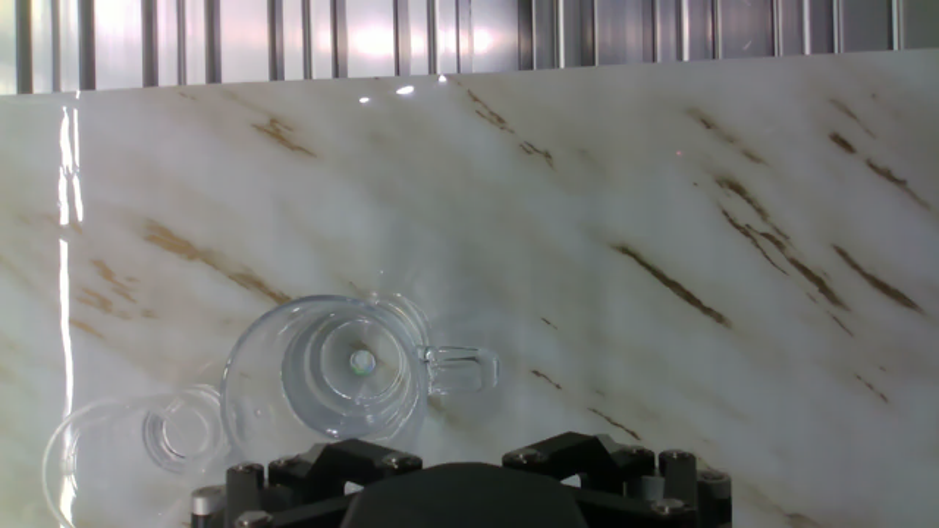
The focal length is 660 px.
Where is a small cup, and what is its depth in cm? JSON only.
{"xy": [338, 368], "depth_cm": 42.5}
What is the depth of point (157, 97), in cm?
42.5
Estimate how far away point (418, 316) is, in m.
0.43
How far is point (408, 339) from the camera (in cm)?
42.6
